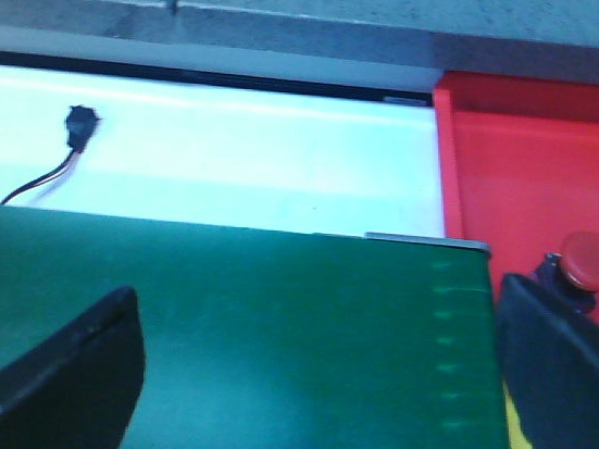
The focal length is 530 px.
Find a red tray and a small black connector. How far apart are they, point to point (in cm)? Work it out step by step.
Red tray: at (548, 160), depth ≈ 45.7 cm
Small black connector: at (82, 122), depth ≈ 44.2 cm
Gap across the image ≈ 39.0 cm
Depth gap = 45.7 - 44.2 = 1.5 cm
Straight-line distance = sqrt(gap across the image^2 + depth gap^2) = sqrt(39.0^2 + 1.5^2) = 39.0 cm
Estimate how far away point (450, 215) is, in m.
0.388
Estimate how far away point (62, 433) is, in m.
0.081
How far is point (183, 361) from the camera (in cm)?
28.6
